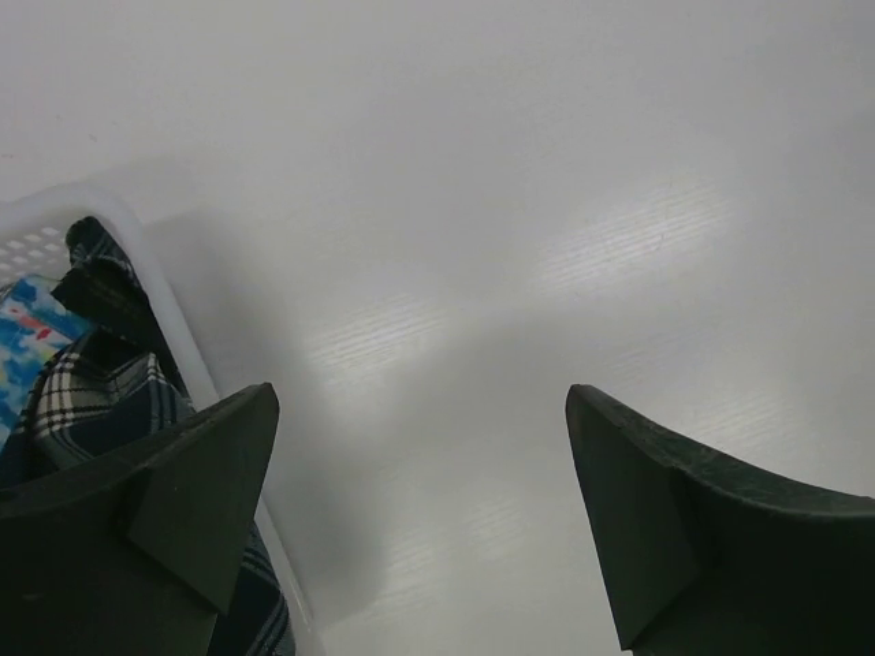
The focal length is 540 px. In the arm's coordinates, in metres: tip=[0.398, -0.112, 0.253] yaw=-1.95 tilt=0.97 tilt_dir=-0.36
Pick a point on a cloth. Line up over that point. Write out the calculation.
Cloth: pixel (107, 390)
Where the gripper would land: (441, 385)
Gap right in the picture ≈ -0.162 m
Gap up in the picture ≈ 0.000 m
Picture right, in the arm's axes = (cos(yaw), sin(yaw)) = (cos(-1.95), sin(-1.95)) = (-0.370, -0.929)
Picture up, in the arm's axes = (-sin(yaw), cos(yaw)) = (0.929, -0.370)
Move = gap right * picture right + gap up * picture up = -0.162 * (-0.370, -0.929) + 0.000 * (0.929, -0.370) = (0.060, 0.150) m
New position = tip + move = (0.398, -0.112) + (0.060, 0.150) = (0.458, 0.038) m
Distance to move = sqrt(0.060^2 + 0.150^2) = 0.162 m
Lined up to begin with (within 0.02 m)? 0.162 >= 0.02, so no
